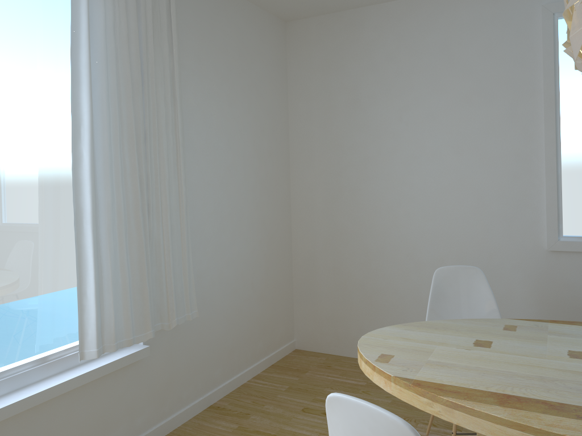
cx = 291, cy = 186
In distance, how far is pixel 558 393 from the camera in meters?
1.51

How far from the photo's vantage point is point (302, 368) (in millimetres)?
3733

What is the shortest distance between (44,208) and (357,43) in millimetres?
2565

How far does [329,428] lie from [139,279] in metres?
1.51

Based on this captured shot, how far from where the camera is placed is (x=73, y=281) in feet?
7.86

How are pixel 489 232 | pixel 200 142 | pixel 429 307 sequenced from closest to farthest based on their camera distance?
pixel 429 307, pixel 200 142, pixel 489 232

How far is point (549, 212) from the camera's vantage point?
3221 mm

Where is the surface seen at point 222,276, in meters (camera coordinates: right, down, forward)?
(-0.45, 0.59, 3.29)

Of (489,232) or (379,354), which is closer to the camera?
(379,354)

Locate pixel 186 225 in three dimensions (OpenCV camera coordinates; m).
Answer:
(-0.59, 0.22, 2.87)

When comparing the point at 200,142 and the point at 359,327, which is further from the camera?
the point at 359,327

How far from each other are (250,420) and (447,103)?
8.02 feet

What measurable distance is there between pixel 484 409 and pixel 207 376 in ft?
6.87

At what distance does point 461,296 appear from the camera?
8.96 ft

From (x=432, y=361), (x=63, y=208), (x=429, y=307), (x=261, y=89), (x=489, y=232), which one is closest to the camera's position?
(x=432, y=361)

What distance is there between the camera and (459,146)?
3.52 m

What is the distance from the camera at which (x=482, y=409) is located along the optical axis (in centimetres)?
142

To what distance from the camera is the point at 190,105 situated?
3039mm

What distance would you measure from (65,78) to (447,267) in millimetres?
2183

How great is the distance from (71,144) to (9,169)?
334mm

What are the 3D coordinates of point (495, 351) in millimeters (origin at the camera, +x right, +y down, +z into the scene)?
(771, 621, 1894)

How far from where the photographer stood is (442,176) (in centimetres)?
358

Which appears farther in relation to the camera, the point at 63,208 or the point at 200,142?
the point at 200,142
